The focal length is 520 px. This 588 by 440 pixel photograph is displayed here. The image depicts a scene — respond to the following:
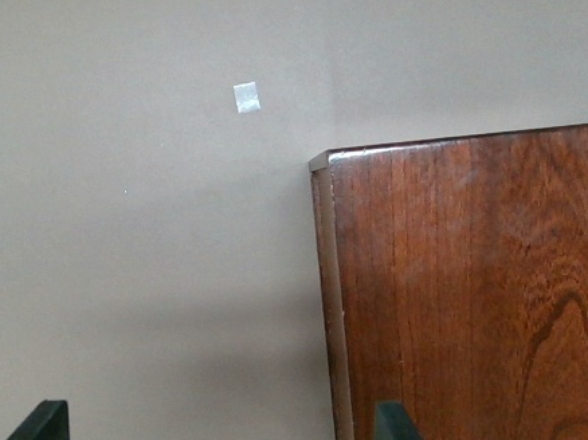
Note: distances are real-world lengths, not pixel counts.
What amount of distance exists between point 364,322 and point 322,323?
8.55 inches

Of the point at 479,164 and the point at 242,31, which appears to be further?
the point at 242,31

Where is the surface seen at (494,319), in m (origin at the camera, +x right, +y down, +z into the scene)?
(0.136, 0.068, 0.364)

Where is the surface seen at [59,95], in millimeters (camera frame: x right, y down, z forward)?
(-253, -134, 542)

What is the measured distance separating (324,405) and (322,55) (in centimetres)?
38.0

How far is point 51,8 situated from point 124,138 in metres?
0.159

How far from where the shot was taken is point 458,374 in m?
0.365

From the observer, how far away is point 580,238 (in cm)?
36.4

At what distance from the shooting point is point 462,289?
362mm

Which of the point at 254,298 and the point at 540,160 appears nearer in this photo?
the point at 540,160

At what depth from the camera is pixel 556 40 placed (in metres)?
0.563

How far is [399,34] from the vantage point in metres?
0.555

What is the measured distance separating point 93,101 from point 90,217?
126 mm

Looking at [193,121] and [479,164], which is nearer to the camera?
[479,164]

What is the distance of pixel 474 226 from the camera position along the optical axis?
0.359 meters

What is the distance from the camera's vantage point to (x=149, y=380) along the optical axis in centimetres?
56.7

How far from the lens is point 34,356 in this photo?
0.560 m

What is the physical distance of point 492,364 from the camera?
1.201ft

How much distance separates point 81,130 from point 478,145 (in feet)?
1.324

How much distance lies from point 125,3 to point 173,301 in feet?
1.064

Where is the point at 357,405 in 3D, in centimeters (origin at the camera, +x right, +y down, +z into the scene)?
(4.4, 12.9, 36.4)
